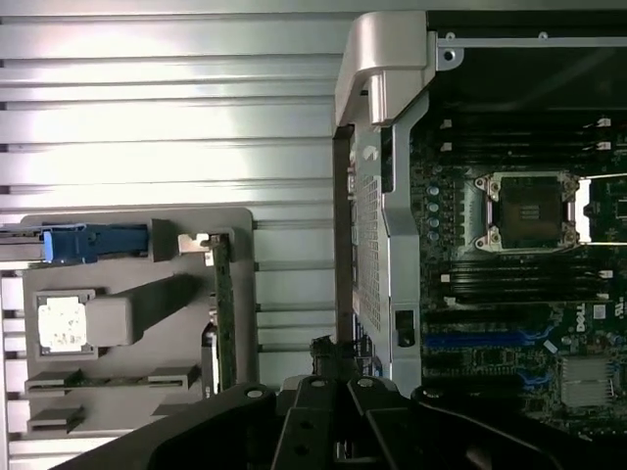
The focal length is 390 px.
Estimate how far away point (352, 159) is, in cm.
34.0
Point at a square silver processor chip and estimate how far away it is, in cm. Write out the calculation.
Pixel: (62, 320)
Edges: (61, 297), (63, 352)
Size in the image = sqrt((63 - 61)^2 + (352 - 297)^2) = 55 px
Physical size: about 5.1 cm
Distance = focal length * physical size / size in the image = 390 * 5.1 / 55 = 36.2 cm
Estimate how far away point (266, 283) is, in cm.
37.2
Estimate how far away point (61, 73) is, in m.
0.365
